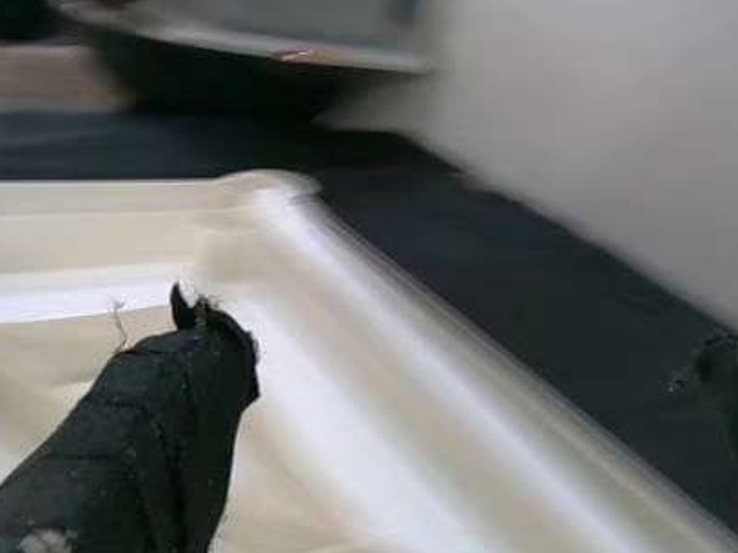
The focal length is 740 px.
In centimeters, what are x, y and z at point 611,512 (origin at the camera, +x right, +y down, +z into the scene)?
(9.2, 8.9, 27.6)

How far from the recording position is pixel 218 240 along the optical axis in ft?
1.555

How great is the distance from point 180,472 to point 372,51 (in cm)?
79.1

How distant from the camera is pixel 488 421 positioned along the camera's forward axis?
12.08 inches

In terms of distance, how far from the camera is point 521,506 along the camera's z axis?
286 mm

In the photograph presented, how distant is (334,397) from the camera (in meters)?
0.365

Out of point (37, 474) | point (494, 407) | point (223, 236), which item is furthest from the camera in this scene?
point (223, 236)

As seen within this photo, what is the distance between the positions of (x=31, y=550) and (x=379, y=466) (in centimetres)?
27.5

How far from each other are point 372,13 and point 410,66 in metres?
0.070

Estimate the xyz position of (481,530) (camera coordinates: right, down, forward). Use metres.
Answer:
(0.045, 0.100, 0.293)

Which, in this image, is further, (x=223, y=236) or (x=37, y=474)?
(x=223, y=236)

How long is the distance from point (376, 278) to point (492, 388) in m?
0.114

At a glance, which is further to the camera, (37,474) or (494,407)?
(494,407)

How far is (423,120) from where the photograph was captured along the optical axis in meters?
0.884

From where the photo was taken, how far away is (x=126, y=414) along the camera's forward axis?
0.243 feet

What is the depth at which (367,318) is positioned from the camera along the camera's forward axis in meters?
0.384

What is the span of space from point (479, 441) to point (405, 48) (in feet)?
2.089

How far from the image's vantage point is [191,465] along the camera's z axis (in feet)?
0.269

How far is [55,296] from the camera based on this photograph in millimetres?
412

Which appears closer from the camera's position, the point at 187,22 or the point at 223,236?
the point at 223,236

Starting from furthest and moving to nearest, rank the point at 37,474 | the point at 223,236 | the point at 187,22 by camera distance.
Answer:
the point at 187,22 → the point at 223,236 → the point at 37,474

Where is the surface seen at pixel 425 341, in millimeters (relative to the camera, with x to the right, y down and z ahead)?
(29, 32, 365)
